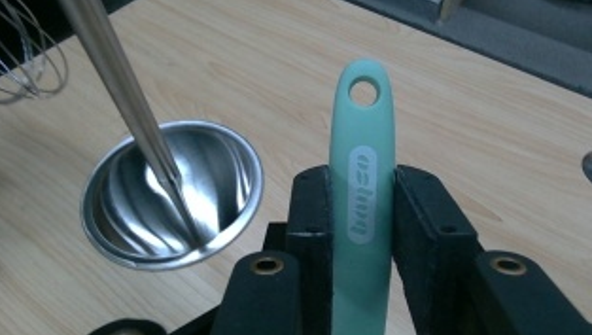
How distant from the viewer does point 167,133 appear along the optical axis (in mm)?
382

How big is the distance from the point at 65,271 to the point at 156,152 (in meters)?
0.110

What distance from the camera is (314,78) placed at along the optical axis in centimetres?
42.6

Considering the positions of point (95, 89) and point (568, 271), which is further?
point (95, 89)

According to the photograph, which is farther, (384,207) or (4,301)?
(4,301)

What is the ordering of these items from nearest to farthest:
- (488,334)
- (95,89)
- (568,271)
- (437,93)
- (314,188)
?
(488,334), (314,188), (568,271), (437,93), (95,89)

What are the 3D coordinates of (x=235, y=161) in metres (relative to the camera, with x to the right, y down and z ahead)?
(-0.051, -0.005, 0.358)

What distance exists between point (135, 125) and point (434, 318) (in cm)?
25.0

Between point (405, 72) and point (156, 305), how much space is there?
12.52 inches

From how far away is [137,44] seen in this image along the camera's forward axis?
472 millimetres

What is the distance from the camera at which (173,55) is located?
0.458m

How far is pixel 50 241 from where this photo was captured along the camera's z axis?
328 millimetres

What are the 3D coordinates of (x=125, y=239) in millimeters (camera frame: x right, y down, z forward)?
(-128, 55, 321)

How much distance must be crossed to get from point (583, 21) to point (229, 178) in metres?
1.628

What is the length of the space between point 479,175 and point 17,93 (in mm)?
451

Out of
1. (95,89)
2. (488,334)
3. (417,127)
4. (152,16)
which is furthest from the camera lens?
(152,16)

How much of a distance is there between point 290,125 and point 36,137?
0.233 meters

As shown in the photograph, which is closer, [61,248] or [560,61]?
[61,248]

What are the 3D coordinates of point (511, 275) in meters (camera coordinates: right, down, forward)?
(0.035, 0.018, 0.064)

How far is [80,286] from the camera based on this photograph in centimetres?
30.3

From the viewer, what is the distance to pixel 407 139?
1.218 feet

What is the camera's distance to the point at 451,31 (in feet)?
4.670

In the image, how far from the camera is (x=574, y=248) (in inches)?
11.68
